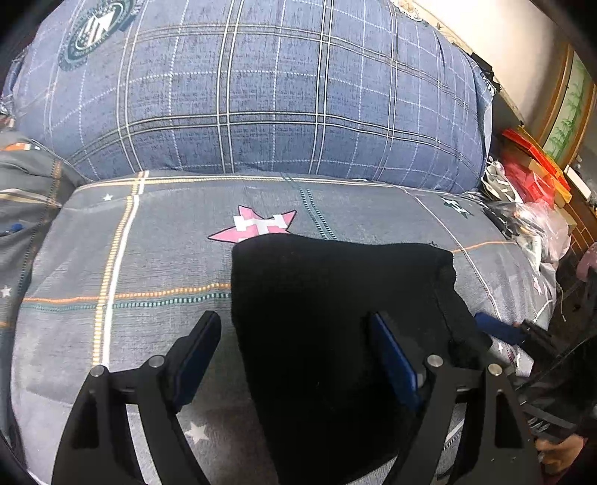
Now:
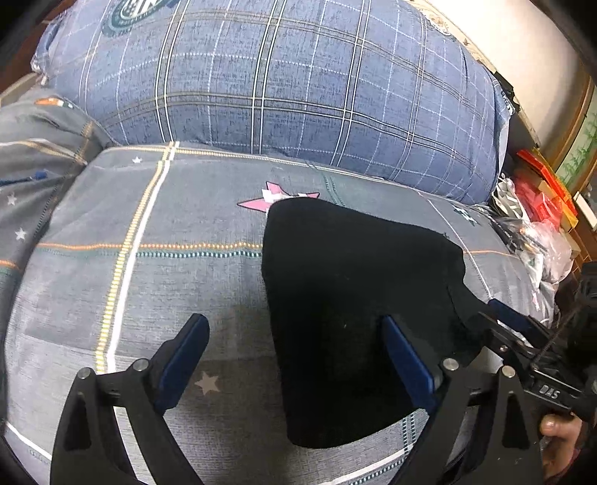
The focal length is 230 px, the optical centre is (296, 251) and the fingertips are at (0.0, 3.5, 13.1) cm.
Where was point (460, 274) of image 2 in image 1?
[450, 281]
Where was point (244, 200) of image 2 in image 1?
[215, 232]
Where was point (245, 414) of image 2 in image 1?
[234, 467]
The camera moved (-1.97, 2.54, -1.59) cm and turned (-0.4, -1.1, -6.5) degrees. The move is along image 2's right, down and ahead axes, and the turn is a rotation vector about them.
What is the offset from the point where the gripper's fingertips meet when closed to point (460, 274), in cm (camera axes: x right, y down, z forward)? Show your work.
In image 1: (450, 281)
Lens distortion: too large to triangulate
Depth by eye ~ 19.4 cm
Right of the camera ~ 17.2 cm
Down from the camera ~ 2.4 cm
From the fingertips = (right, down, depth) - fingertips = (17.2, 2.4, 19.4) - (0.0, 3.5, 13.1) = (17.2, -1.1, 6.3) cm
Between the fingers? no
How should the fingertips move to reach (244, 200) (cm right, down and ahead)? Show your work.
In image 1: (215, 232)
Lens distortion: small
With the camera's turn undone = (215, 232) rotated by (0.4, 1.1, 6.5) degrees = (223, 222)
Disparity in y = 222 - 200 = 22 px
Pixels from centre = 222 - 251 = -29 px
Depth = (focal length * move down - pixels from centre * move ahead) / disparity = (230 * 2.54 - (-29) * (-1.59)) / 22 = (584.2 - 46.11) / 22 = 538.09 / 22 = 24.5 cm
Right of the camera ~ -5.7 cm
Down from the camera ~ -5.6 cm
From the fingertips = (right, down, depth) - fingertips = (-5.7, -5.6, 24.5) - (0.0, 3.5, 13.1) = (-5.7, -9.1, 11.4) cm
Between the fingers? no
